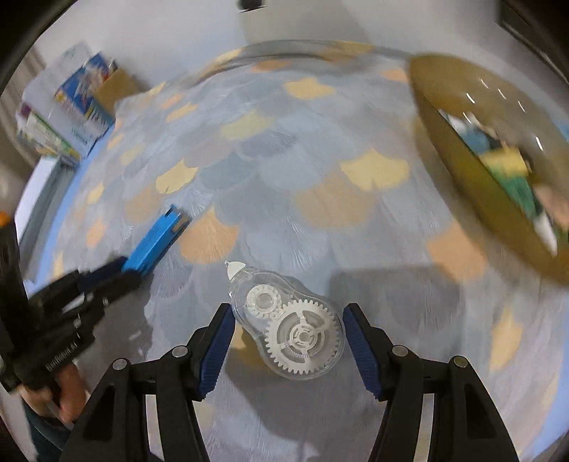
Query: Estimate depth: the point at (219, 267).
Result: ~15.3 centimetres
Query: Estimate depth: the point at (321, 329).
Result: ~11.2 centimetres
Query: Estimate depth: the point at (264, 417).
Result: ~11.1 centimetres
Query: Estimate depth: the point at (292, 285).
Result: ~13.6 centimetres
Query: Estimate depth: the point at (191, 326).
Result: ~14.1 centimetres
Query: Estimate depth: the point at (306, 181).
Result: ~16.4 centimetres
